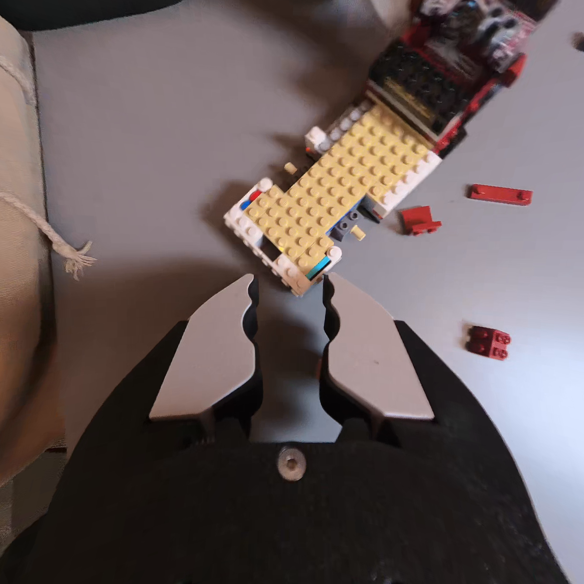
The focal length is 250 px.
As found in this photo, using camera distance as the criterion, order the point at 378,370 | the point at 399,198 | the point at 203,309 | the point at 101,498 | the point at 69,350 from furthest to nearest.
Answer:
the point at 69,350 → the point at 399,198 → the point at 203,309 → the point at 378,370 → the point at 101,498

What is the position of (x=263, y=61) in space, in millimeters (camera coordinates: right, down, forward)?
(-19, -157, 166)

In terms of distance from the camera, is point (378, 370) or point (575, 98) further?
point (575, 98)

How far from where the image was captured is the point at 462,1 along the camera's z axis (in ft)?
0.36

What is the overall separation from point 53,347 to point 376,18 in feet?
1.03

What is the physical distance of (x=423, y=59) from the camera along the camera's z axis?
118 mm

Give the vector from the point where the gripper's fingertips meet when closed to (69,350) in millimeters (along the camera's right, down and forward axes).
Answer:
(-149, 48, 21)

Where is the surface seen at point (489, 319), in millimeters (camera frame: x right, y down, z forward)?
(114, 16, 142)

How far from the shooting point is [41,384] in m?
0.17

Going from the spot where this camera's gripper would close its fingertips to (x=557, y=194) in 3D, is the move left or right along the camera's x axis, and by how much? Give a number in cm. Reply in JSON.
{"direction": "right", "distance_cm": 15.5}

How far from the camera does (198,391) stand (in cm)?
6.8

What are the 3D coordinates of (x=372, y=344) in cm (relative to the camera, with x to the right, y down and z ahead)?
(2.7, 1.8, 8.3)

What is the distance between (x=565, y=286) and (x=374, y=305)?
127mm

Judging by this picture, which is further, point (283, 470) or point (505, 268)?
point (505, 268)

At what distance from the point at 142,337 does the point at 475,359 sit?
0.21 m

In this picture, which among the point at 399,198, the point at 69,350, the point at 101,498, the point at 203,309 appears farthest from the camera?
the point at 69,350

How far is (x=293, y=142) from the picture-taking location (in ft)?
0.53

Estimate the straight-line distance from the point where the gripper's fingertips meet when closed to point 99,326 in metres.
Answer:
0.13

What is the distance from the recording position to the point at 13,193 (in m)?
0.15

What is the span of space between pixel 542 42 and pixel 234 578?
0.28 metres

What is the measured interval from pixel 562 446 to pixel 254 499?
0.18m

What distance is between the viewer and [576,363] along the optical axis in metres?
0.14

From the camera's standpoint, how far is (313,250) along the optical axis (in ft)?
0.44

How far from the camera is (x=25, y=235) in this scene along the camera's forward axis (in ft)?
0.49

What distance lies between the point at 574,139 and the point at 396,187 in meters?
0.12

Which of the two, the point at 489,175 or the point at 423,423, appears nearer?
the point at 423,423

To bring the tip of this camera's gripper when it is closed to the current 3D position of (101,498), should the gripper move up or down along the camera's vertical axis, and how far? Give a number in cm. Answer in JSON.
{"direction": "down", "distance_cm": 4.9}
